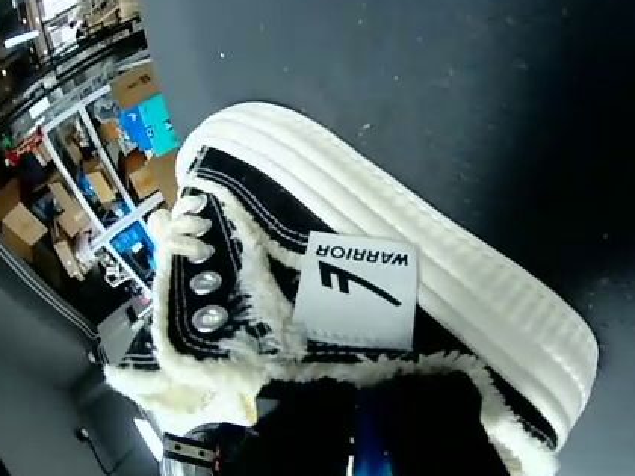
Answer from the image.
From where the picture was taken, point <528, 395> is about 2.8 in away.
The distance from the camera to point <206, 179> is 5.8 in.
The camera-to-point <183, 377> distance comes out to 3.8 in.
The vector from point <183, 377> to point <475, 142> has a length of 4.8 in.
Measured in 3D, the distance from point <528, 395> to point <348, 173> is 4.0 in.
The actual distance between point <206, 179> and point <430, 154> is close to 4.1 in.
